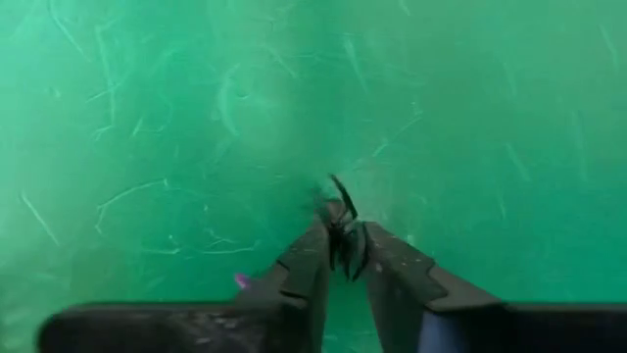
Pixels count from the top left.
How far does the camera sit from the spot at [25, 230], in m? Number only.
0.094

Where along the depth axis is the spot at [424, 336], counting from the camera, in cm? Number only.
5.8

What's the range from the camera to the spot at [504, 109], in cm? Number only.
11.1

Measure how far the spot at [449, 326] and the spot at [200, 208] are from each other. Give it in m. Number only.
0.077

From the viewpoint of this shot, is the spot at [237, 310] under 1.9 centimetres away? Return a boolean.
false

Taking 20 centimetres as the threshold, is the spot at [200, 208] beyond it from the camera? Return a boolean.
false

